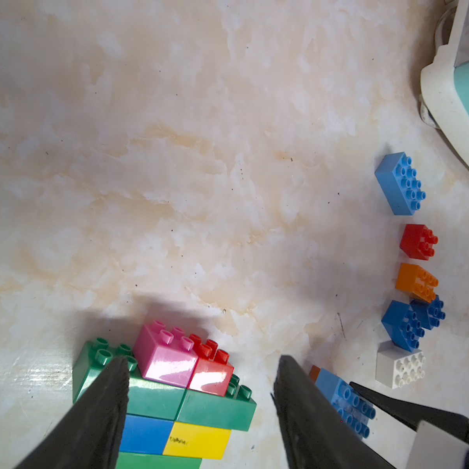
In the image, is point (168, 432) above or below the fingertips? Below
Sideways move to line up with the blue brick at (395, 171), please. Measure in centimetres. Right by 21.4 cm
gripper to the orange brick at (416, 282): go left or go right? Right
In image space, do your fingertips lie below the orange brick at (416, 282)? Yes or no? Yes
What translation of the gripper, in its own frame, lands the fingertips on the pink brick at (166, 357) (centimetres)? Left by 1.9 cm / down by 4.9 cm / forward by 4.5 cm
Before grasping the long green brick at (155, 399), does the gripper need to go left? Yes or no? Yes
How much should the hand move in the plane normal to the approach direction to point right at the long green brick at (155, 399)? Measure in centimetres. Left by 2.5 cm / down by 6.8 cm
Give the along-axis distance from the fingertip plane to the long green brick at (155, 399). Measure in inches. 1.3 in
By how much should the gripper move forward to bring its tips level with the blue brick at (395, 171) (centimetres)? 21.6 cm
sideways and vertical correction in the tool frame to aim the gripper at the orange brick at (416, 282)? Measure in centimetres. Right by 26.0 cm / down by 11.0 cm
